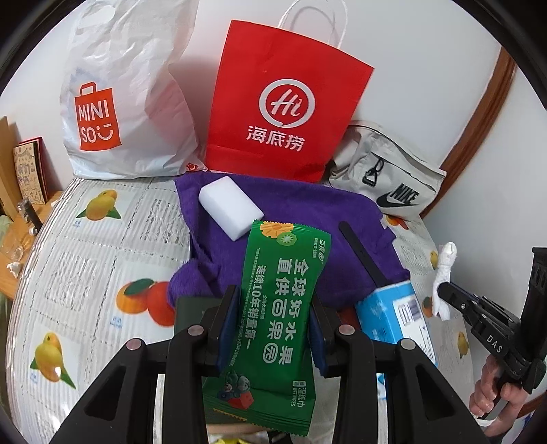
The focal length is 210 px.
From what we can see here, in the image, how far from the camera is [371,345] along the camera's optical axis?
6.5 centimetres

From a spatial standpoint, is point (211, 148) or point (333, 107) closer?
point (333, 107)

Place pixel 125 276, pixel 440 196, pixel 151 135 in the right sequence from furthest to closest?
pixel 440 196
pixel 151 135
pixel 125 276

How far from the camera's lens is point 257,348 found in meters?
0.092

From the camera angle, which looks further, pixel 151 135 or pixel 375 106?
pixel 375 106

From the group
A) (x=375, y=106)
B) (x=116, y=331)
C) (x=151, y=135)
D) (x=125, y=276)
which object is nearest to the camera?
(x=116, y=331)

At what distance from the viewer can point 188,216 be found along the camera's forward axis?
9.78 inches

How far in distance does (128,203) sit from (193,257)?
15.4 centimetres

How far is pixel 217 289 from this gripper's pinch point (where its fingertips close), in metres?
0.124

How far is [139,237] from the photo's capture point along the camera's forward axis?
245 millimetres

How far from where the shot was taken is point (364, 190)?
15.90 inches

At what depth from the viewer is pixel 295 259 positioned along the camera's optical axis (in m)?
0.105

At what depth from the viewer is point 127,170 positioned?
0.259m

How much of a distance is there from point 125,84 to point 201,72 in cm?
19.7

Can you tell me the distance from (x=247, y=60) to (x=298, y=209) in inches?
10.26

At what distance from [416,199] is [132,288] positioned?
0.588 meters

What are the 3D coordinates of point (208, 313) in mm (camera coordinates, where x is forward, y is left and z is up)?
(92, 29, -36)

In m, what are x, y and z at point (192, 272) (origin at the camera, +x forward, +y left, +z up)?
(0.204, 0.080, -0.036)

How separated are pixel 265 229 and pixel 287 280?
0.029 metres

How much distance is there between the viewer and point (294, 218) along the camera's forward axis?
0.346 meters

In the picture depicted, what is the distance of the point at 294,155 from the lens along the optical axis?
351mm

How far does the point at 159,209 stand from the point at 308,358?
0.929 feet

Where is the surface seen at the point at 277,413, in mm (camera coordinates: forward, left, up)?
(74, -4, -84)

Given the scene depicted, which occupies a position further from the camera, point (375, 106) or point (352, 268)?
point (375, 106)

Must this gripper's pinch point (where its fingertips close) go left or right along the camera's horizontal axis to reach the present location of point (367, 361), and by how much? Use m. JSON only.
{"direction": "right", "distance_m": 0.034}

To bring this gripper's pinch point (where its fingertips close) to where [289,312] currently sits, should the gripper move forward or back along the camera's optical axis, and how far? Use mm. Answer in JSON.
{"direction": "back", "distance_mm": 33}

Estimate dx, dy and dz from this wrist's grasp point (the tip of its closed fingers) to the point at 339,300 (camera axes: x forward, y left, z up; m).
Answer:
(0.110, -0.086, -0.043)
